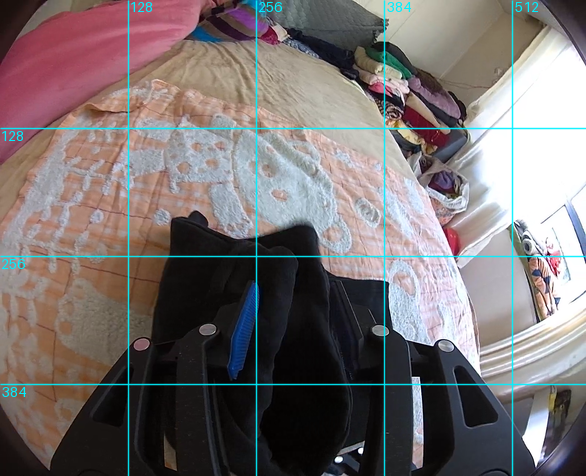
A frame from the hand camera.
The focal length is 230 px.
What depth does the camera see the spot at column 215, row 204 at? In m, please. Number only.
0.27
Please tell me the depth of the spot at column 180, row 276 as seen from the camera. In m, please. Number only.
0.18
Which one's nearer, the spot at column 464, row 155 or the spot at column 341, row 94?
spot at column 341, row 94
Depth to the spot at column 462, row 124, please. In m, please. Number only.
1.39
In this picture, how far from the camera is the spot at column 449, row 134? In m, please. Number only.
1.38
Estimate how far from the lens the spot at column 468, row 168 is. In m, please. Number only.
1.38
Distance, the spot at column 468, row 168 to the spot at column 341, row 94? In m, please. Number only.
1.32
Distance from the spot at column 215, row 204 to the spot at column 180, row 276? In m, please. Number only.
0.12
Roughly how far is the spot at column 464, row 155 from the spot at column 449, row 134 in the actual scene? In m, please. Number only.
0.21
